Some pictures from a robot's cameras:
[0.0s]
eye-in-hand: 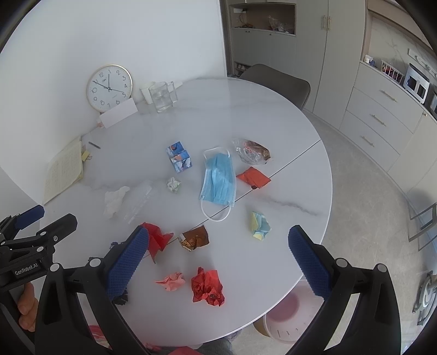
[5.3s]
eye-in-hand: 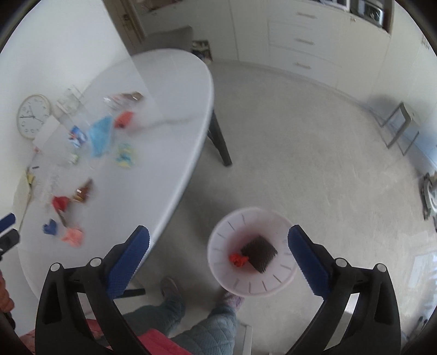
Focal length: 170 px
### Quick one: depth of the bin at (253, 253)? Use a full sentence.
The bin at (253, 253) has a depth from the camera of 0.596m.

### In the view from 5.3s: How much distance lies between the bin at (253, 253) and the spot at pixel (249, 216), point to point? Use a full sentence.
The real-world distance between the bin at (253, 253) and the spot at pixel (249, 216) is approximately 0.194m.

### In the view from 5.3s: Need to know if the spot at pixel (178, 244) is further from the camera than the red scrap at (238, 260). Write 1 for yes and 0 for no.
1

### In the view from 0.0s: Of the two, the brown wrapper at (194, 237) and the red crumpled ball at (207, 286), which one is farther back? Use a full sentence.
Between the brown wrapper at (194, 237) and the red crumpled ball at (207, 286), the object deeper in the scene is the brown wrapper.

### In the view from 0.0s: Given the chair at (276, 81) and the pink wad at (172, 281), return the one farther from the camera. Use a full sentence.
Of the chair at (276, 81) and the pink wad at (172, 281), the more remote from the camera is the chair.

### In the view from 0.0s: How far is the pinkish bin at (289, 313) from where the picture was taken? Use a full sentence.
Relative to the camera, the pinkish bin at (289, 313) sits at a depth of 0.516m.

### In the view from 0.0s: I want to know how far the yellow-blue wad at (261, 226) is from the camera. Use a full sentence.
The range from the camera to the yellow-blue wad at (261, 226) is 0.334m.

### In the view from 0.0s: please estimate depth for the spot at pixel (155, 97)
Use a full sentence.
The distance between the lens and the spot at pixel (155, 97) is 0.629m.

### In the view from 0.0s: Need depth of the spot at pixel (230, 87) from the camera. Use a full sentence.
The spot at pixel (230, 87) appears at a camera distance of 0.766m.

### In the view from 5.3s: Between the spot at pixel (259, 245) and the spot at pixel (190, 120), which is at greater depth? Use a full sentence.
Looking at the spot at pixel (259, 245) and the spot at pixel (190, 120), the one further back is the spot at pixel (259, 245).

